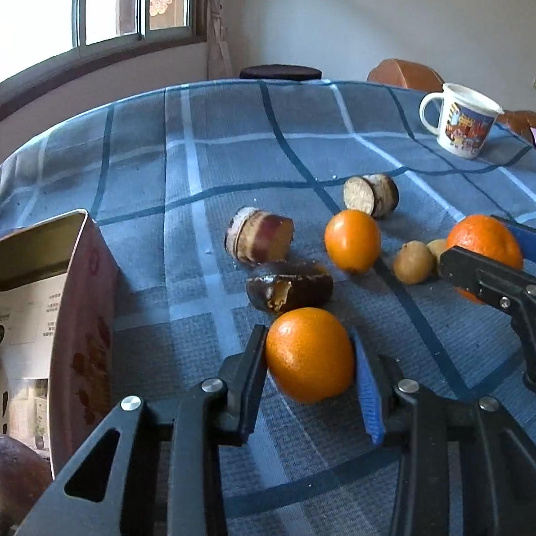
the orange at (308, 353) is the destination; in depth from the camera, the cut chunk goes closer
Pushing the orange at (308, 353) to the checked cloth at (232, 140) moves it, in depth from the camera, farther
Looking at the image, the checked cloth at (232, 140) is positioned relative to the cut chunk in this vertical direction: up.
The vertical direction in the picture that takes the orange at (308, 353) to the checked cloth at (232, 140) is up.
